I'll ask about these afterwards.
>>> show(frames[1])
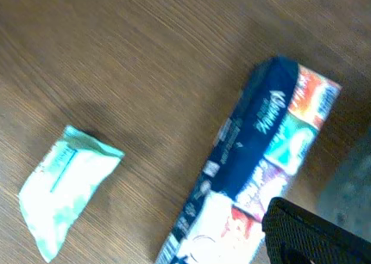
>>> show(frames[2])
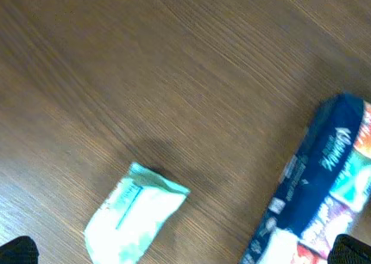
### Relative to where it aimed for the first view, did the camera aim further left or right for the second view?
left

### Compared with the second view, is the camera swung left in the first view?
no

